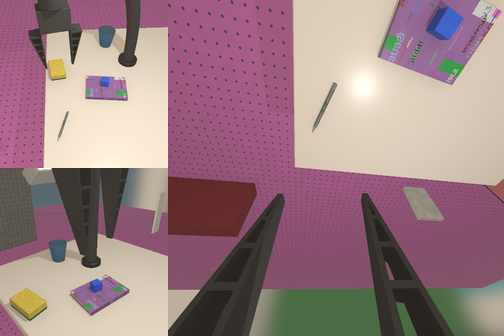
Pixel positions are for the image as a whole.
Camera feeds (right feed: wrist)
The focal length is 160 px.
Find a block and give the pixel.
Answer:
[445,23]

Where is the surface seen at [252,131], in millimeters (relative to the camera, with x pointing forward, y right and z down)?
(1125, -602, -261)

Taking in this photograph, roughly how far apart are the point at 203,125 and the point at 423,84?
133.2cm

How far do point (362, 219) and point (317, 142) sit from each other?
1.659 m

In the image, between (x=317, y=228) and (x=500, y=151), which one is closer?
(x=500, y=151)

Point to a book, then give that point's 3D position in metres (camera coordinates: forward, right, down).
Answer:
(427,48), at (0.293, 0.170, -0.224)

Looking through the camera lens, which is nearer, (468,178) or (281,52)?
(468,178)

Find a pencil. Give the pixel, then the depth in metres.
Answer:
(325, 105), 0.359 metres

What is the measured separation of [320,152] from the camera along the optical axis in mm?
448

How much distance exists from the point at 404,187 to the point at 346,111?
137.9cm

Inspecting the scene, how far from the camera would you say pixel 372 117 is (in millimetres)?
390

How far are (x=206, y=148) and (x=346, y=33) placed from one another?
4.448ft

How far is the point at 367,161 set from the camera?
47.6cm

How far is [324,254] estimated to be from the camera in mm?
2459

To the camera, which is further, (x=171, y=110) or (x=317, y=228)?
(x=317, y=228)

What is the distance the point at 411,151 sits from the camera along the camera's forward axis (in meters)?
0.459

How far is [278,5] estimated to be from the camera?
0.734m

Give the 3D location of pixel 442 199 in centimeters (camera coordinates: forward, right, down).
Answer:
(171.2, 115.8, 34.5)

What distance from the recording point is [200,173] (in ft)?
4.419

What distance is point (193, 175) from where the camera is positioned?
135.6cm
